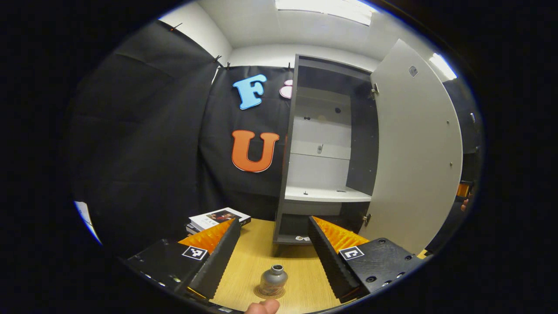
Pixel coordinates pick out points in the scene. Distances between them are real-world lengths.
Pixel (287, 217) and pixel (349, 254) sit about 24 in from each other.
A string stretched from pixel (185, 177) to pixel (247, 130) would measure 21 in.
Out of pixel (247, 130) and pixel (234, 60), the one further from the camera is pixel (234, 60).
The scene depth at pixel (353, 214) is 20 in.
